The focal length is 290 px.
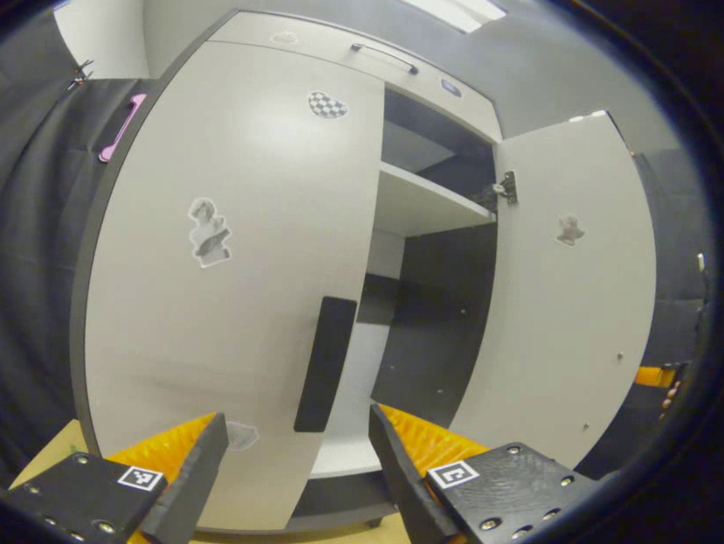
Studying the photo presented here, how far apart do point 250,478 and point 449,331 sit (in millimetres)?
400

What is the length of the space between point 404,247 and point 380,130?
36.9cm

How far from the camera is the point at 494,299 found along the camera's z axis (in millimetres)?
402

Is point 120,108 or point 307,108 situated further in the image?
point 120,108

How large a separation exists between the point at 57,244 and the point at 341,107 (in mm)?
691

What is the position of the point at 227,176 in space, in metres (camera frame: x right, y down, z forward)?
(-0.109, -0.094, 0.204)

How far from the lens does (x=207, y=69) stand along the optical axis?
0.19 m

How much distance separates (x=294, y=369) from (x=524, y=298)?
322mm

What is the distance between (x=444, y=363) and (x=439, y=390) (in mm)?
57

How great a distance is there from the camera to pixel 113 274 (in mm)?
157

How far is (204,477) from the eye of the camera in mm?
76

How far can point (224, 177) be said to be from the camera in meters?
0.20

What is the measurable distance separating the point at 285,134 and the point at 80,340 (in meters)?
0.29

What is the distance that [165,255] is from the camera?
0.18 meters

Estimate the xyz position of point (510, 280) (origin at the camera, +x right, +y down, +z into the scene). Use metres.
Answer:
(0.227, 0.013, 0.381)

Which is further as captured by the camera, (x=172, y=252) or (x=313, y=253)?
(x=313, y=253)

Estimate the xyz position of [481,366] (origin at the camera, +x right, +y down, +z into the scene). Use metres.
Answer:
(0.197, 0.161, 0.391)

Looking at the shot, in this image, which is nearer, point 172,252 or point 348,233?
point 172,252

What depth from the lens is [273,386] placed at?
0.22 metres

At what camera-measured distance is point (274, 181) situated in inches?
8.81

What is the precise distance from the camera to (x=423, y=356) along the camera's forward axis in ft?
1.69
